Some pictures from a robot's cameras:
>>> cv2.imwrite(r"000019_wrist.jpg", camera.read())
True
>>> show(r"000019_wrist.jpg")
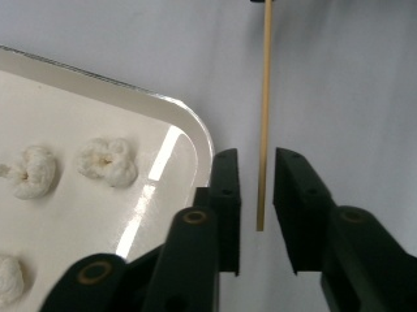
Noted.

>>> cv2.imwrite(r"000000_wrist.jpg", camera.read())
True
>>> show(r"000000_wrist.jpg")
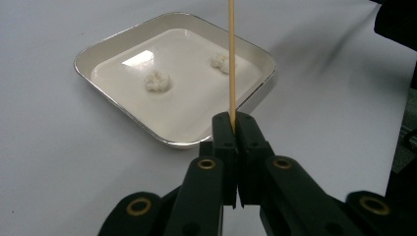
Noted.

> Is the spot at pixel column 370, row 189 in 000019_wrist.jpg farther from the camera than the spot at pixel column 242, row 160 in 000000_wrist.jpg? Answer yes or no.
yes
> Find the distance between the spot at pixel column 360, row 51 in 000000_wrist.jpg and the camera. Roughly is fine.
280 mm
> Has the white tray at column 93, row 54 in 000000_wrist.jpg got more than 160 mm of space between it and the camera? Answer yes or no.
yes
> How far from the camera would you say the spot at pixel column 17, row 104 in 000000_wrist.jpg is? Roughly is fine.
175 mm
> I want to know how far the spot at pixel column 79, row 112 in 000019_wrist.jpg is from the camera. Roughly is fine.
149 mm
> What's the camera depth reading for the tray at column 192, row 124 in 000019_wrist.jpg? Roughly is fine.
136 mm
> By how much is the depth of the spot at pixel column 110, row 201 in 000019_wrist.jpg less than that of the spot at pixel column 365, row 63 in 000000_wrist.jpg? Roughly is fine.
120 mm
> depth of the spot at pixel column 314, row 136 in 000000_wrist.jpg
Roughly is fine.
185 mm
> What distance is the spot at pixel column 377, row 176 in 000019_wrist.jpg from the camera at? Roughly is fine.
142 mm
